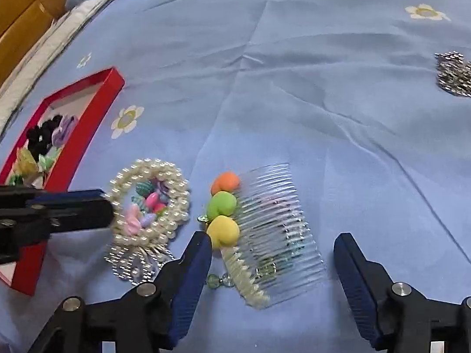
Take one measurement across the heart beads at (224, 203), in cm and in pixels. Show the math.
Physical span ≈ 1.8 cm
Edges: (206, 208), (236, 200)
Span in the image = √((236 - 206)² + (208 - 200)²) = 31 px
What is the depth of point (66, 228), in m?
0.116
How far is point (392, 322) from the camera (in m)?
0.065
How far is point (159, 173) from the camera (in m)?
0.163
